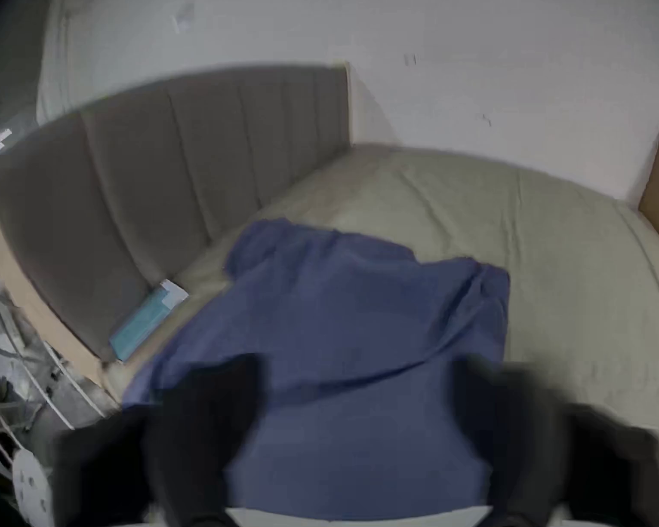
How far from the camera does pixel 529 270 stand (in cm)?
31.8

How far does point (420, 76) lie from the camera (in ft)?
2.365

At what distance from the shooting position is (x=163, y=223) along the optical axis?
13.46 inches

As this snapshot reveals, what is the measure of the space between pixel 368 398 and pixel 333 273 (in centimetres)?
17.0

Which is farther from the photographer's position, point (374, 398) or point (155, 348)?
point (155, 348)

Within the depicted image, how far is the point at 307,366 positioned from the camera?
246 millimetres

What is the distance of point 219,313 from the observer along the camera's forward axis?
293 millimetres

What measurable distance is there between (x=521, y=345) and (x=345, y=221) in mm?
364

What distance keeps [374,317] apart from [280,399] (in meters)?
0.140

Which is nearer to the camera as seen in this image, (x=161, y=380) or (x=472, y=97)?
(x=161, y=380)

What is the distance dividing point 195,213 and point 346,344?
34.7cm

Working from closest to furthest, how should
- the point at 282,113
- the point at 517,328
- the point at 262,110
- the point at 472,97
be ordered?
the point at 517,328 < the point at 262,110 < the point at 282,113 < the point at 472,97

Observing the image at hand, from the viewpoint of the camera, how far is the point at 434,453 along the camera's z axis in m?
0.164

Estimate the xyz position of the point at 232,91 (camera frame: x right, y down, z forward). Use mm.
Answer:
(-199, -331, 380)

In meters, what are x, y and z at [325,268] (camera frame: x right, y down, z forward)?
(-0.006, 0.006, 0.343)

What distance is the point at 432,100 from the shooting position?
2.511 feet

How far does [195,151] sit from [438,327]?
0.459 meters

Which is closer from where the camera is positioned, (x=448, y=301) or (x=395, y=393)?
(x=395, y=393)

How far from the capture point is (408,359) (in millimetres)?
243

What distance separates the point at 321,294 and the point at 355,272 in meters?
0.055

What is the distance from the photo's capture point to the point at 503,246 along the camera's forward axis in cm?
36.8

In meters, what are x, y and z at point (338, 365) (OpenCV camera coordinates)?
(0.008, 0.108, 0.246)

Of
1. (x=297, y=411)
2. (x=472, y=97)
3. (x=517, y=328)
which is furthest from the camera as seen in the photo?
(x=472, y=97)
